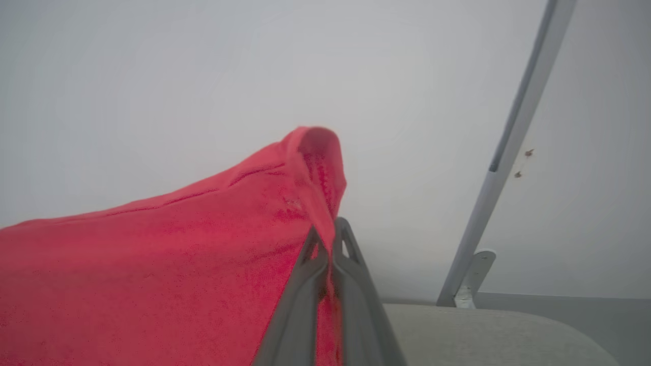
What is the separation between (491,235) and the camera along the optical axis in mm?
448

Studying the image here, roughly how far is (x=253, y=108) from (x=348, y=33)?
14.4 centimetres

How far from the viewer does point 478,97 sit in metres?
0.305

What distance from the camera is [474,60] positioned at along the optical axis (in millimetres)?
280

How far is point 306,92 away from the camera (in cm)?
30.6

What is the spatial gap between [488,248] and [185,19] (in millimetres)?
585

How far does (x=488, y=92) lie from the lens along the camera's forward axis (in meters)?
0.301

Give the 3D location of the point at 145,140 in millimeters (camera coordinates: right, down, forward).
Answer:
(-257, -57, 350)

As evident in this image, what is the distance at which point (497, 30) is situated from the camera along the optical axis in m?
0.262

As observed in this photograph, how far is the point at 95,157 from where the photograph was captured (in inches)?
14.55

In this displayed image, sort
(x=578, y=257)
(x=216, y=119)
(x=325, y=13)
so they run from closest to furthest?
1. (x=325, y=13)
2. (x=216, y=119)
3. (x=578, y=257)

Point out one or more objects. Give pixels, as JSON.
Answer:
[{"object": "garment", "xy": [152, 264]}]

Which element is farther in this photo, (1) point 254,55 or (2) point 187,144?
(2) point 187,144

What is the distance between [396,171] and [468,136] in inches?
4.08

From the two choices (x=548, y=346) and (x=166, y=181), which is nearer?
(x=548, y=346)

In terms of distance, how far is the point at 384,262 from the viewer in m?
0.489

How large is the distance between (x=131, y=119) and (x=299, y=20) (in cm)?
26.0

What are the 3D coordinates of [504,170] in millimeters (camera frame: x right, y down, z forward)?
(266, -15, 369)
